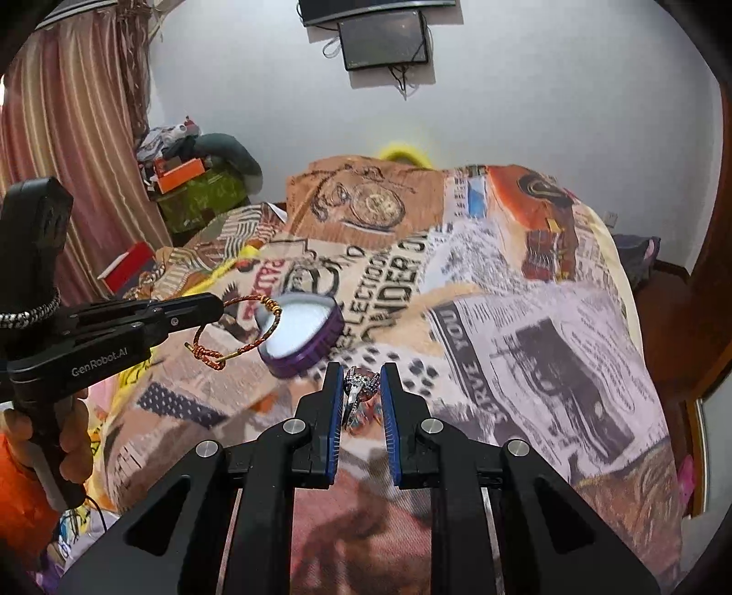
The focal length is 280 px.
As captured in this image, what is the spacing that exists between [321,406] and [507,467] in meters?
0.062

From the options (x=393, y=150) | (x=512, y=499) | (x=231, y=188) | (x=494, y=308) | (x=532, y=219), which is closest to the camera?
(x=512, y=499)

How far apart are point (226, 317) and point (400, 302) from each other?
231mm

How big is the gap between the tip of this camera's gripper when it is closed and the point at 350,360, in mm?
110

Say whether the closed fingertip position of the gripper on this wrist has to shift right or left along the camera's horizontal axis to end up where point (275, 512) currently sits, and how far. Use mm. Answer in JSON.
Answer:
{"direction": "left", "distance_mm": 19}

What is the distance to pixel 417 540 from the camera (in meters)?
0.110

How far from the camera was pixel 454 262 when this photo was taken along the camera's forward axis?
1.149ft

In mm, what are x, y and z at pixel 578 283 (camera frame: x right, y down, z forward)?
(324, -29, 320)

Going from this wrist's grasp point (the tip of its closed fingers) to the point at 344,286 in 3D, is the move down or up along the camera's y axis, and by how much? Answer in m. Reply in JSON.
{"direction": "up", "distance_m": 0.057}

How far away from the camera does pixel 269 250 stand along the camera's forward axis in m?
0.578

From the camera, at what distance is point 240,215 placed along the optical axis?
107.5 cm

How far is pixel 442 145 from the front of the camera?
1.192 metres

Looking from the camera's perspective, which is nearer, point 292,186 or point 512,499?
point 512,499

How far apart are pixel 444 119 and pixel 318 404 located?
4.662ft

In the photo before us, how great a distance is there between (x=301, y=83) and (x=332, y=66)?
19.8 centimetres

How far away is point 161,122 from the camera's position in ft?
4.734

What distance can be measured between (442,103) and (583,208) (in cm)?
92.8

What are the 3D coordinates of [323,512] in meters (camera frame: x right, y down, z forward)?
(-0.019, 0.124, 0.132)

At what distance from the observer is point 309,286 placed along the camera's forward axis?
1.233ft

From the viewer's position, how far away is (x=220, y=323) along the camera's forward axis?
1.150 feet

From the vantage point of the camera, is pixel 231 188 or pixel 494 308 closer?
pixel 494 308

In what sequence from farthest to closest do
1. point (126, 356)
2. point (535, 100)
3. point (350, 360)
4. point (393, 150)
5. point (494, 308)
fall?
point (393, 150) > point (535, 100) > point (494, 308) > point (350, 360) > point (126, 356)

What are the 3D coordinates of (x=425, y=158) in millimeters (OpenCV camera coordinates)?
(349, -730, 1271)

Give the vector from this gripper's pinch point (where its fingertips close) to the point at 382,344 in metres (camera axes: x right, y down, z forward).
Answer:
(0.021, 0.000, 0.116)

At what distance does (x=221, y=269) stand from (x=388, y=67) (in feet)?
3.948

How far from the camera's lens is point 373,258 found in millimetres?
393
